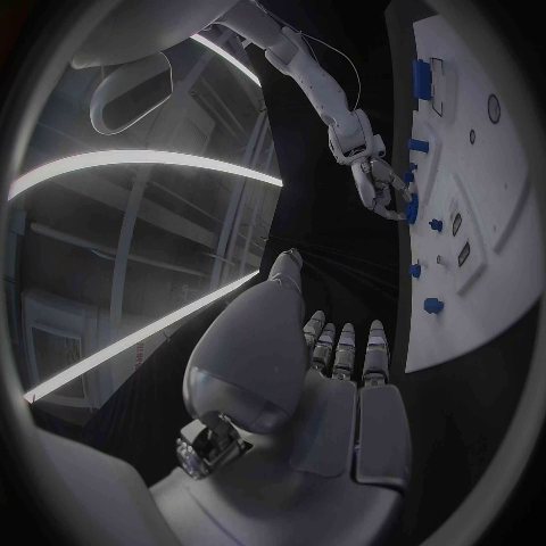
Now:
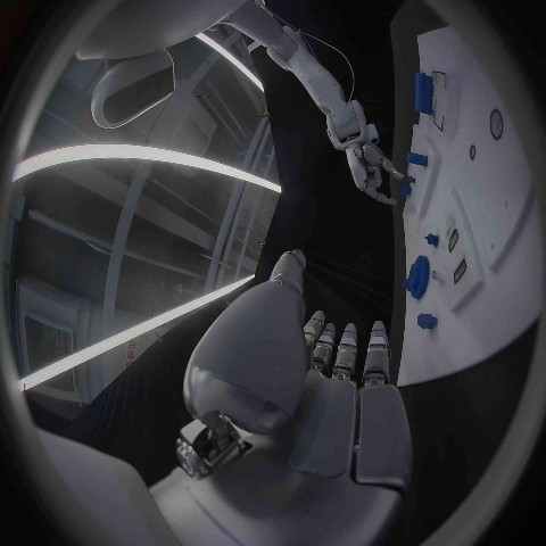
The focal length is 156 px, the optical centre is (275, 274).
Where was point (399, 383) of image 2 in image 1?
[407, 370]
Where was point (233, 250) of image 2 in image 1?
[237, 247]
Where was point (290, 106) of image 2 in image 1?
[288, 99]
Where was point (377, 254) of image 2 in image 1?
[381, 243]
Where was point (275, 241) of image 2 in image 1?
[279, 236]
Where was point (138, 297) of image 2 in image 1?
[144, 300]
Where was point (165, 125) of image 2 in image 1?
[163, 127]
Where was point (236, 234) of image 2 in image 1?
[239, 231]
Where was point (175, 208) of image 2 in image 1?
[177, 209]
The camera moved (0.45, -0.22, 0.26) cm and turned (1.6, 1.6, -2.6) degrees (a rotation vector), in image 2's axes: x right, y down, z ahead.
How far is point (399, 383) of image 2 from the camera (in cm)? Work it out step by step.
Match in image 1: (407, 370)
Lens distortion: too large to triangulate
Estimated depth ~ 18.4 cm
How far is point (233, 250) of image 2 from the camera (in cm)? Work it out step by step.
Match in image 1: (237, 247)
Lens distortion: small
Without the rotation = (237, 247) rotated by (-1.6, -1.6, 2.6) degrees = (234, 249)
Disparity in x = 234 - 233 = 1 px, too small to triangulate
Estimated depth ~ 245.5 cm
